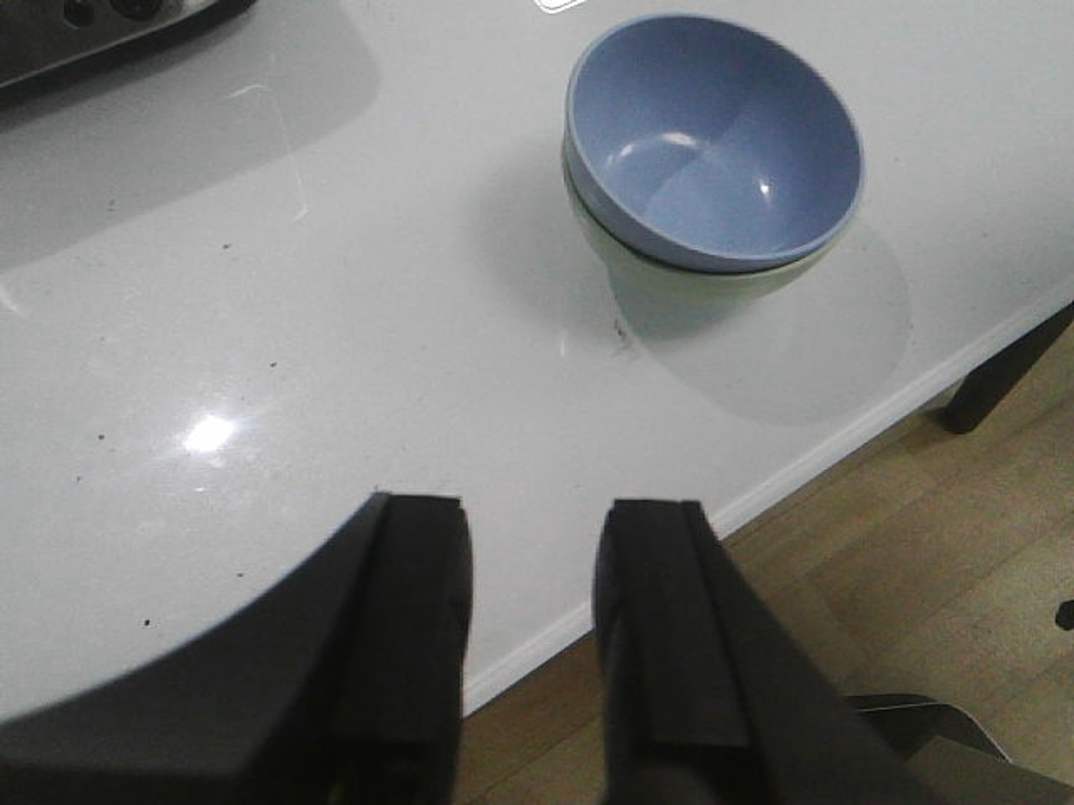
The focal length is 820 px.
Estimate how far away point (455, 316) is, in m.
0.394
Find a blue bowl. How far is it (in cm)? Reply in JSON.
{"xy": [714, 151], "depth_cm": 41.3}
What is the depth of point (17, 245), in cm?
41.5
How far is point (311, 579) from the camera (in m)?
0.090
